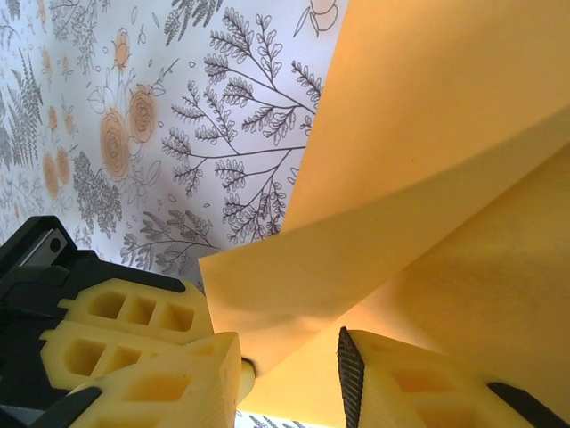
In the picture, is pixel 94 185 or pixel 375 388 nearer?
pixel 375 388

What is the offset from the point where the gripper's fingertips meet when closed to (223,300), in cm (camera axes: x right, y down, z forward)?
(-2.2, -0.7, 2.0)

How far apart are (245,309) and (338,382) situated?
0.130 ft

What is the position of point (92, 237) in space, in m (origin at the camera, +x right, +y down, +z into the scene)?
(-0.148, 0.018, 0.262)

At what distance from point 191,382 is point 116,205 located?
18.5 centimetres

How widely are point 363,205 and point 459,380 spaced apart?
50 millimetres

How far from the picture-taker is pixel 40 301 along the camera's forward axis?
0.368 feet

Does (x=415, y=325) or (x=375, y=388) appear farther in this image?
(x=415, y=325)

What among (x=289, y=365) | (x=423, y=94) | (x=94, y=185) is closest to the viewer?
(x=423, y=94)

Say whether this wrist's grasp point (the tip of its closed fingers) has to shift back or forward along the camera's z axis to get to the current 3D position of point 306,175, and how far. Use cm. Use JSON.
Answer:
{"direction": "forward", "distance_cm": 2.1}

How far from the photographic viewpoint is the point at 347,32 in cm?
9.7

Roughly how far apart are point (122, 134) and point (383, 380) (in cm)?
19.4

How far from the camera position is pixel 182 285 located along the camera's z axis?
0.132 m

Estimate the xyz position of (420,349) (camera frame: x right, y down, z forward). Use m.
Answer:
(0.029, 0.030, 0.076)

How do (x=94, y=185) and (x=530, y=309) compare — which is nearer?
(x=530, y=309)

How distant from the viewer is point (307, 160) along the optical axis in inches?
4.46

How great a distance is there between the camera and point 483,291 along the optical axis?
0.084 m

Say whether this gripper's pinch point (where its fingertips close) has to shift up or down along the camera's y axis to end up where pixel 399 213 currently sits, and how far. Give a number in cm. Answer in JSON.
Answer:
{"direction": "up", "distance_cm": 3.6}

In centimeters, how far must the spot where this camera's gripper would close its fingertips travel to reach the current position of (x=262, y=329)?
2.2

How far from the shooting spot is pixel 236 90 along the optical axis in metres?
0.131

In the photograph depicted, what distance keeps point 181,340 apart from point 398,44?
11.0 centimetres

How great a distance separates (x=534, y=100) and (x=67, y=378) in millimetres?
137

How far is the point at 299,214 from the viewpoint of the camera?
0.388 ft

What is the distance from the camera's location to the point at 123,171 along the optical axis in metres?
0.207

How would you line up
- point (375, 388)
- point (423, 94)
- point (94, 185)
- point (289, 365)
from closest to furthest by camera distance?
1. point (375, 388)
2. point (423, 94)
3. point (289, 365)
4. point (94, 185)

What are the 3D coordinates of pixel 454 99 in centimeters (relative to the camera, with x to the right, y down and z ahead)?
(3.9, -2.7, 8.1)

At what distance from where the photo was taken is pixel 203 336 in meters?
0.119
